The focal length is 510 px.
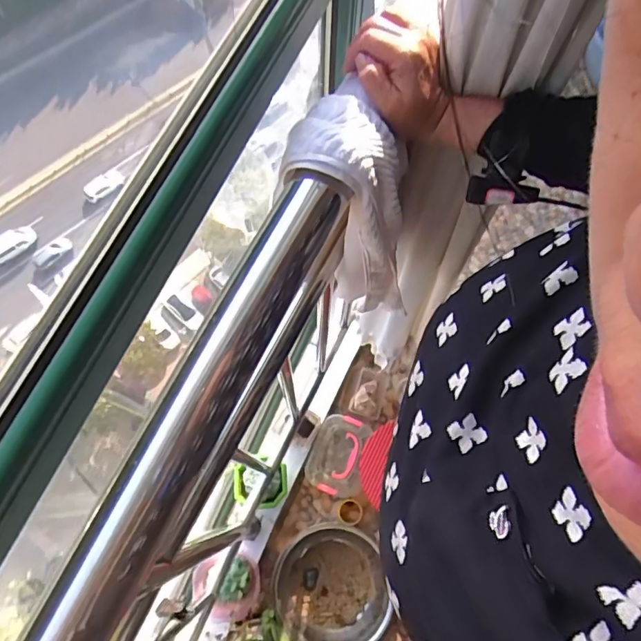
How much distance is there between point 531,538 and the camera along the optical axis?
0.787 feet

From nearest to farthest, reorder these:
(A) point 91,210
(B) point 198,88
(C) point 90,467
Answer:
1. (B) point 198,88
2. (A) point 91,210
3. (C) point 90,467

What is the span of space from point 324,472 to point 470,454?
1.031 metres

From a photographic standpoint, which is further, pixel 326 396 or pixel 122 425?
pixel 326 396

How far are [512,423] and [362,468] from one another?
1.067 meters

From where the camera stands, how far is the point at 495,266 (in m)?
0.354

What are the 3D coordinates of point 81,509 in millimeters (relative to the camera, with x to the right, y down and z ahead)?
(-359, 284, 763)

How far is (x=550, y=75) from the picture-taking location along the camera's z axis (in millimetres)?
469

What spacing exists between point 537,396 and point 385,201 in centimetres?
29.3

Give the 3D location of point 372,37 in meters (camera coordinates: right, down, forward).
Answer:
(0.047, -0.253, 0.455)

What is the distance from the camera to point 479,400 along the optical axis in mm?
302

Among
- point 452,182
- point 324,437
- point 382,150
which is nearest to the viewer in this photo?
point 382,150

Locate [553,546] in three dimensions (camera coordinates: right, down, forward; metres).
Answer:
(0.105, 0.102, 0.229)

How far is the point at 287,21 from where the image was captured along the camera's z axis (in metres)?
0.434

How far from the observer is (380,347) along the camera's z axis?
115.7cm

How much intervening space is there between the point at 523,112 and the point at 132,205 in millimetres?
371

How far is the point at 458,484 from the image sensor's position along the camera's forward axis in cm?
28.9

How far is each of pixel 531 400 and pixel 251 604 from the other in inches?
44.14

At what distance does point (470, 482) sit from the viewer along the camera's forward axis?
0.286 m

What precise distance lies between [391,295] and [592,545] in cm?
49.8

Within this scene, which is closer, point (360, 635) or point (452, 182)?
point (452, 182)

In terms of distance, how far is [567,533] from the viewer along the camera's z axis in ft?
0.742
